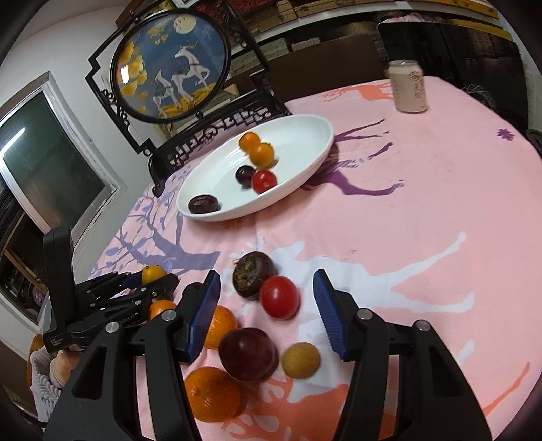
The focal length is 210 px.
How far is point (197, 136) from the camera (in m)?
0.483
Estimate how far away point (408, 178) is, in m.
0.178
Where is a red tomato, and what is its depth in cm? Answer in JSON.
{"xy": [279, 297], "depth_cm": 13.7}
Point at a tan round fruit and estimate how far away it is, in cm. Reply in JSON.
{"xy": [301, 357], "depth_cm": 10.5}
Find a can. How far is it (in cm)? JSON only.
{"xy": [405, 74], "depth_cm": 21.2}
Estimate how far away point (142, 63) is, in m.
0.318
